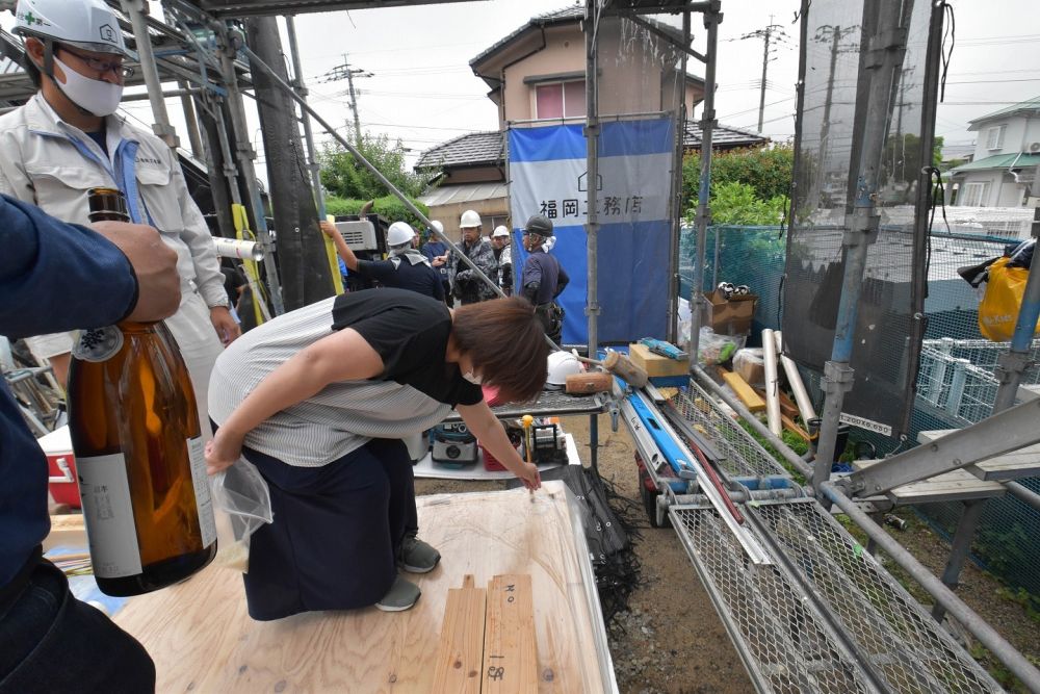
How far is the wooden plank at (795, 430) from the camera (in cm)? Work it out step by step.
Opposite edges: (781, 418), (811, 438)
Actual size ≈ 33.0 cm
Size in the image = √((811 − 781)² + (438 − 418)²) = 36 px
Focal length ≈ 480 px
Depth = focal length × actual size / size in the image = 480 × 33.0 / 36 = 440.0 cm
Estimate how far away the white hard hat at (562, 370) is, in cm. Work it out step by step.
Opposite edges: (547, 369), (584, 369)
Actual size ≈ 27.2 cm
Size in the image = 584 − 547 = 37 px
Depth = focal length × actual size / size in the image = 480 × 27.2 / 37 = 352.9 cm
